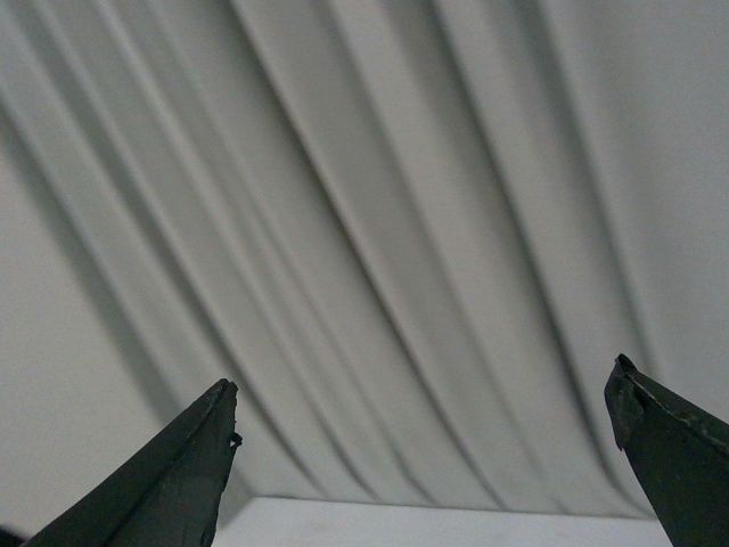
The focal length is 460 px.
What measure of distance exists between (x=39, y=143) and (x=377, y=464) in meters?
0.74

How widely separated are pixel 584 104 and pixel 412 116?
135mm

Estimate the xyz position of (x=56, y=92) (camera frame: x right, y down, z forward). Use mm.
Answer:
(-444, -267, 645)

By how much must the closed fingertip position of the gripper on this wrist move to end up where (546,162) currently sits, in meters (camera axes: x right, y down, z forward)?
(0.134, -0.114, 0.255)

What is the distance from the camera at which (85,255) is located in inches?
32.32

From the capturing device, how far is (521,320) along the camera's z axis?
0.43 m

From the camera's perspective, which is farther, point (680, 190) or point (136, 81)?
point (136, 81)

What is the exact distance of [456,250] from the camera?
0.43m

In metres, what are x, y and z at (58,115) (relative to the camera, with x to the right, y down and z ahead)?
(-0.456, -0.243, 0.667)

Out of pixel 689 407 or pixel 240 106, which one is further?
pixel 240 106

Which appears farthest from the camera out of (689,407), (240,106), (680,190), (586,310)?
(240,106)

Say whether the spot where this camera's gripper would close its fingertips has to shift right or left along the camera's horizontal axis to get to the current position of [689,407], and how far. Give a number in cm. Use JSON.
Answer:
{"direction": "right", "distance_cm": 4.9}

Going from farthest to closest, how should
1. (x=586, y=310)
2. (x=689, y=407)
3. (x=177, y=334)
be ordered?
1. (x=177, y=334)
2. (x=586, y=310)
3. (x=689, y=407)

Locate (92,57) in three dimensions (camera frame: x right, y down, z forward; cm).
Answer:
(-34.4, -28.0, 56.7)

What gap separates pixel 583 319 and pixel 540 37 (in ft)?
0.76

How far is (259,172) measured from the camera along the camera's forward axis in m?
0.51

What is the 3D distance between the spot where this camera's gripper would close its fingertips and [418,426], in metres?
0.52

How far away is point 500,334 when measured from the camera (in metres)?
0.45

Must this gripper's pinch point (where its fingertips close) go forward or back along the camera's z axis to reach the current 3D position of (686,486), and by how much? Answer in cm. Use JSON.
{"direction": "back", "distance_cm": 2.6}

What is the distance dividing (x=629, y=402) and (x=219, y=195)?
54.3 centimetres

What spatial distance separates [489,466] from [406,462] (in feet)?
0.41

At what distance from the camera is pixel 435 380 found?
52.5 centimetres

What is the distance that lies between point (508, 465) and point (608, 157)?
0.37 m

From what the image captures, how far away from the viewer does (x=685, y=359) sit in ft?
1.21

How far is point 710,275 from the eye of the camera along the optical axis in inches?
13.17

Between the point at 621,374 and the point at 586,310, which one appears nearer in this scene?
the point at 621,374

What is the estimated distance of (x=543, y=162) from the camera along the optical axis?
1.167 feet
